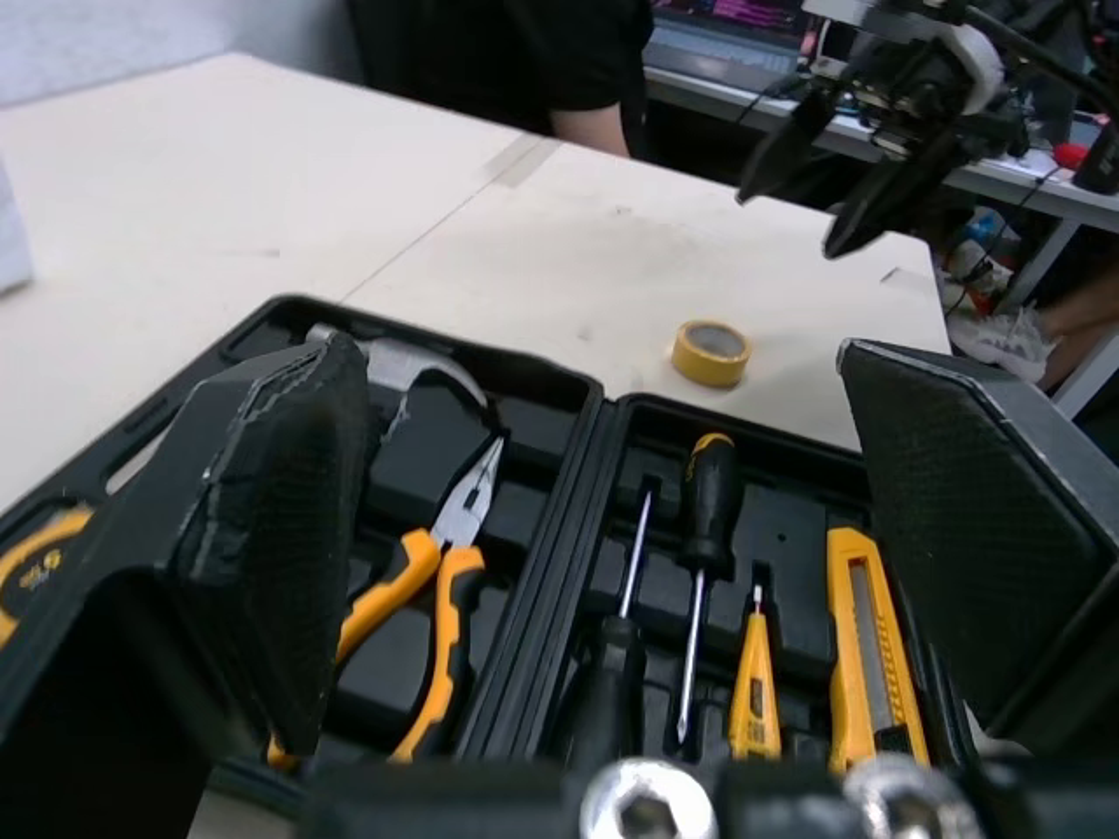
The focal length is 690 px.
The tape roll is approximately 4 centimetres in width.
From where the picture was taken, the screwdriver at pixel (712, 488) is about 30 centimetres away.
The distance separating the screwdriver at pixel (712, 488) and the tape roll at pixel (712, 350) is roughly 15 centimetres.
